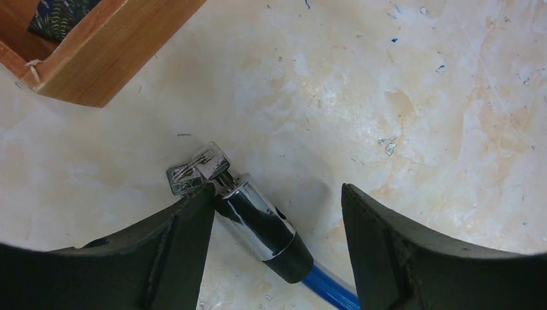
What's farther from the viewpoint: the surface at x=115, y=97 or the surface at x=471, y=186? The surface at x=471, y=186
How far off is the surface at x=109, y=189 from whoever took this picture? 5.8in
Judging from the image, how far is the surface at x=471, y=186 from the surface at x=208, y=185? 6.4in
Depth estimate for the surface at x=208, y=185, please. 5.5in
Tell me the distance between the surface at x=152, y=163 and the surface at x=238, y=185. 2.0in
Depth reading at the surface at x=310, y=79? 6.2in
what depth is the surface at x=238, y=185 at 5.4in
